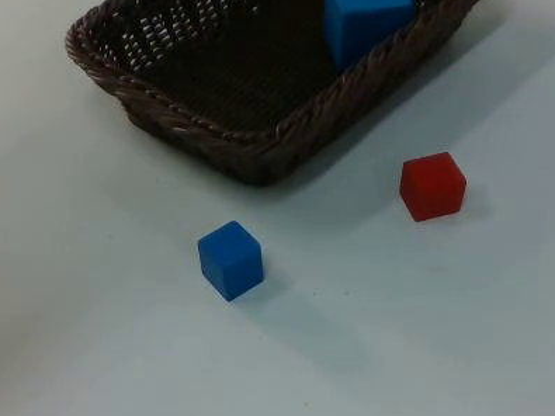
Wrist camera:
[request] Please tell me the depth of the surface at (377, 108) as seen from the camera. Use cm.
[reply] 62.1
[request] The surface at (474, 338) and the surface at (260, 26): which of them is farther from the lens?
[reply] surface at (260, 26)
[request] Which one is farther, camera-wise: the surface at (235, 11) or the surface at (446, 182)?
[reply] surface at (235, 11)
[request] distance from the surface at (446, 182) to the surface at (20, 80), in cm?
[reply] 33.5
[request] Looking at this photo, what's the depth of the surface at (20, 80), in cm?
[reply] 65.5
[request] distance camera the surface at (443, 120)
Use cm.
[reply] 61.2
[request] Estimate, in the real 3D scene, the distance from the surface at (377, 108) to the surface at (443, 120). Use cm.
[reply] 4.6
